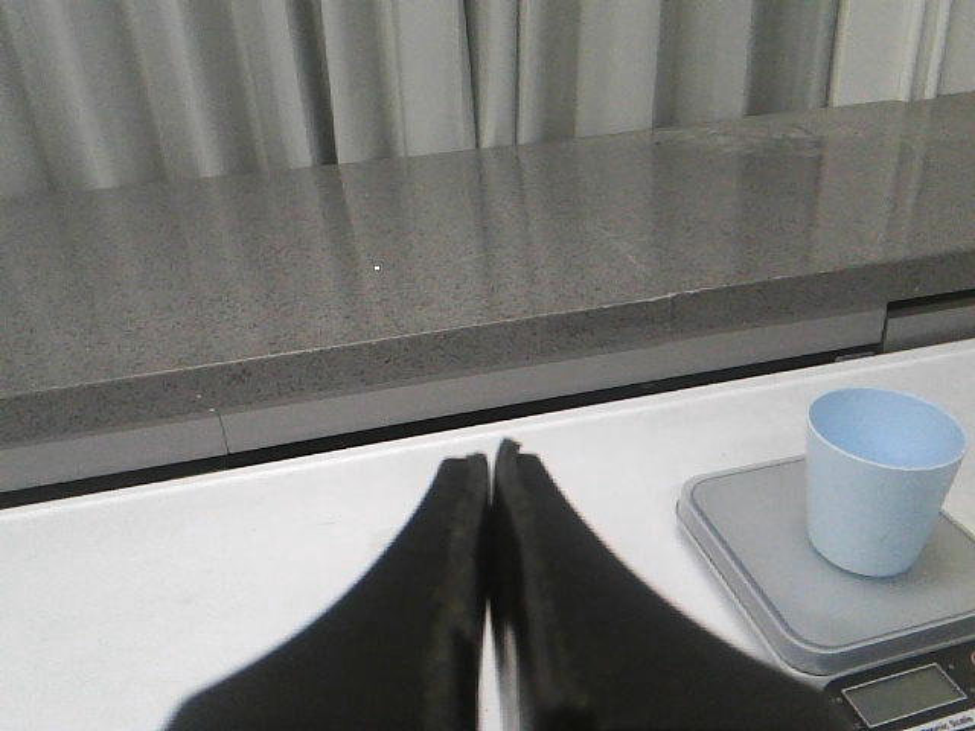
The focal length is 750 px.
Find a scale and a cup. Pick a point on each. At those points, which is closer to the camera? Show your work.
Scale: at (762, 571), depth ≈ 42.1 cm
Cup: at (882, 480), depth ≈ 37.2 cm
Compare the depths: 37.2 < 42.1
Closer: cup
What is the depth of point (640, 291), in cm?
62.9
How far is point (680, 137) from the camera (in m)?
1.124
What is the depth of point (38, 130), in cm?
103.2
